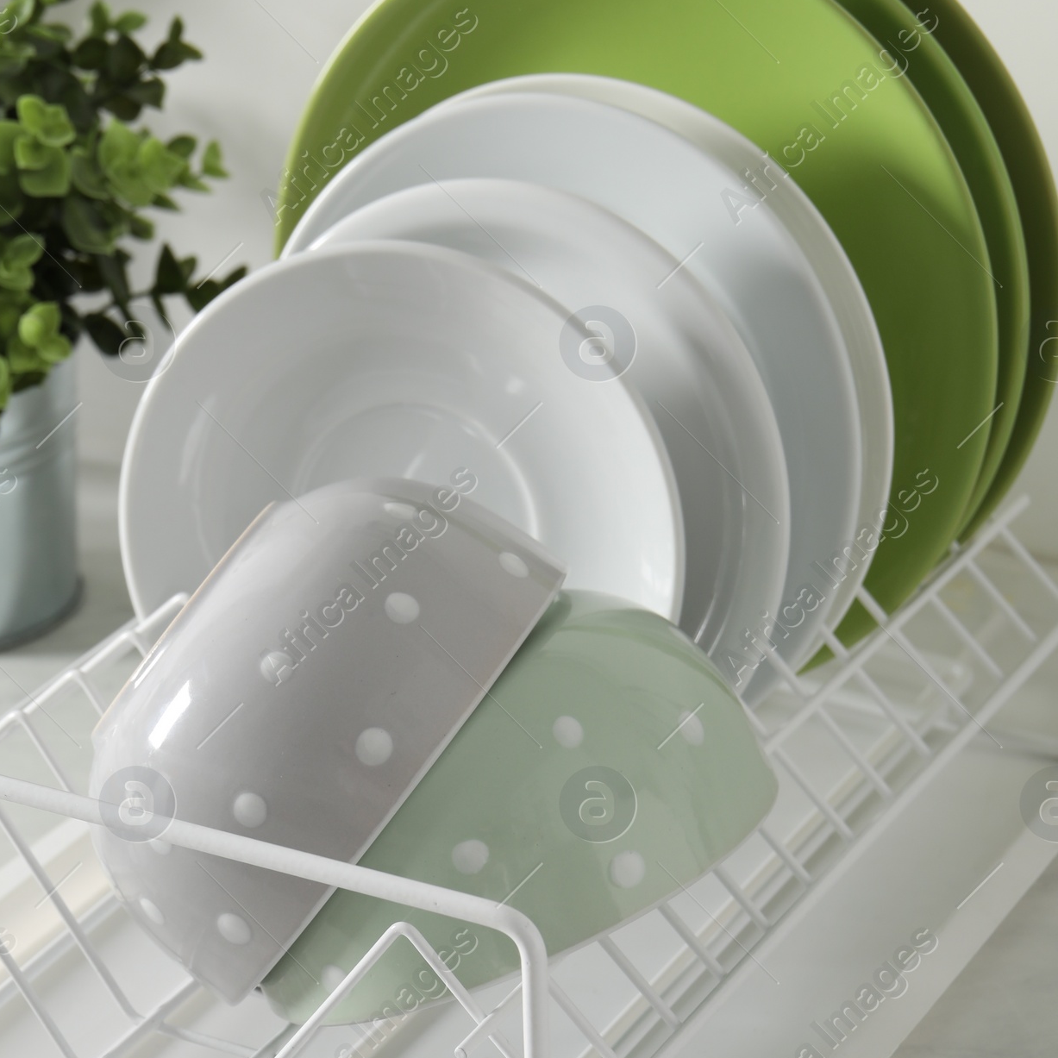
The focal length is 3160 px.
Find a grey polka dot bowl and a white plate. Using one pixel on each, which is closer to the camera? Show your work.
Grey polka dot bowl: at (306, 705), depth ≈ 83.7 cm
White plate: at (725, 260), depth ≈ 100.4 cm
Compare the depths: 83.7 < 100.4
Closer: grey polka dot bowl
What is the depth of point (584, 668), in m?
0.851
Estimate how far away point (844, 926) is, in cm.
100.8
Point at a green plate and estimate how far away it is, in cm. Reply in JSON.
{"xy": [756, 93], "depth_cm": 102.6}
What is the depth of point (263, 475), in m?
1.025
